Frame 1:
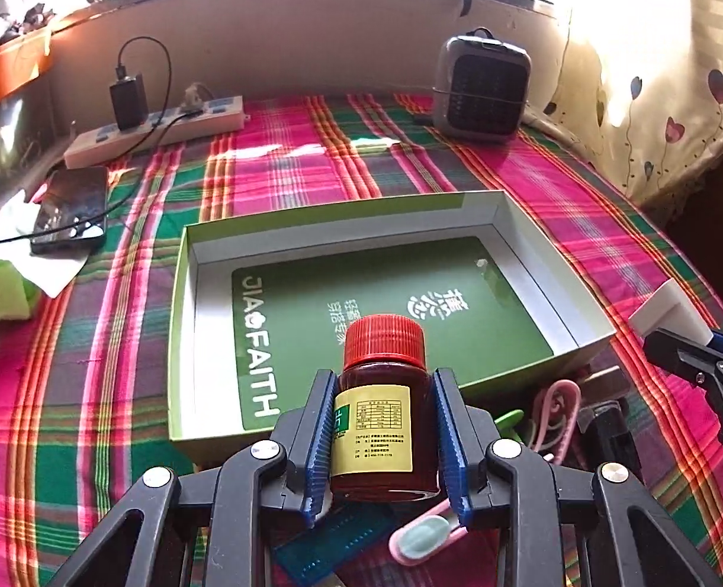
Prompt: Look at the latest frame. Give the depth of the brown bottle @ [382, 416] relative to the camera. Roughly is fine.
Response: Maybe 9cm.

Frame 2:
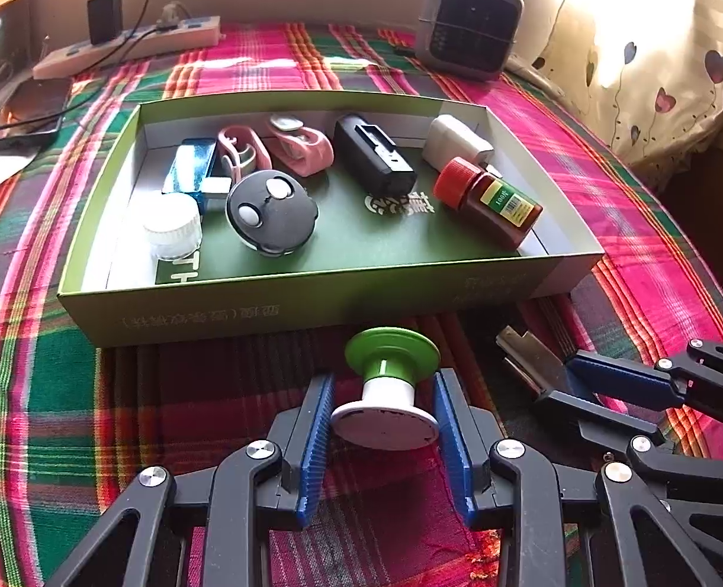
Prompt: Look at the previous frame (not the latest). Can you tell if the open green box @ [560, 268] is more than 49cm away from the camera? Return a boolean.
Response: False

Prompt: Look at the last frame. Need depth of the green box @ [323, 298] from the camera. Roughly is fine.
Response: Approximately 13cm.

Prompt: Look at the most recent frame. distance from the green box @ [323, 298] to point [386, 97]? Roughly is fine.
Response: About 16cm.

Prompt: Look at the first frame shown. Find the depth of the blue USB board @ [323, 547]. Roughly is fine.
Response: Roughly 12cm from the viewpoint.

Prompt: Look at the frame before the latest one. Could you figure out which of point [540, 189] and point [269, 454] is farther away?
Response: That's point [540, 189].

